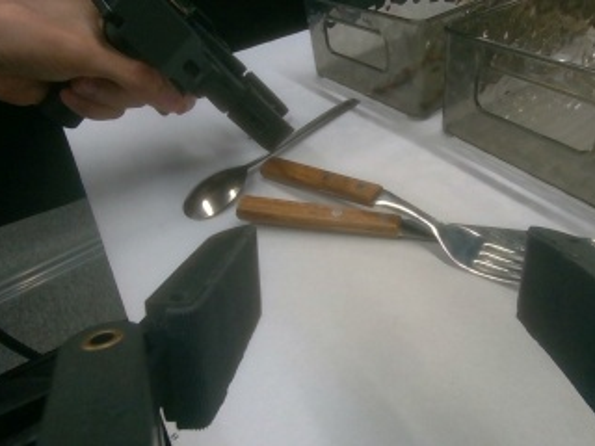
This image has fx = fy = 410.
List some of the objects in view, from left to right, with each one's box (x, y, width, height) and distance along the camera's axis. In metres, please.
- silver metal spoon: [184, 98, 175, 121], 0.275 m
- wooden handle fork: [260, 158, 123, 48], 0.273 m
- clear gray plastic bin: [305, 0, 193, 119], 0.310 m

